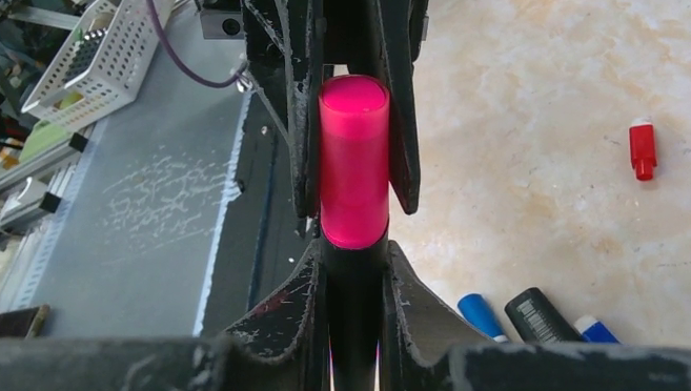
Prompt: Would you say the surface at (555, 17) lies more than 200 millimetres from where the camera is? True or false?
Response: True.

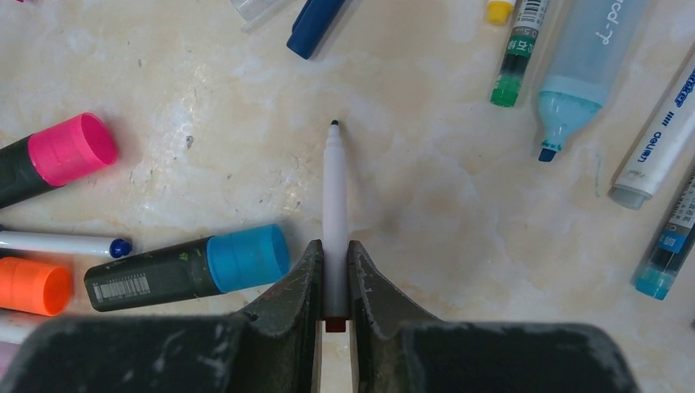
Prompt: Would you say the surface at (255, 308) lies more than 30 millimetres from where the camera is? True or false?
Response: True.

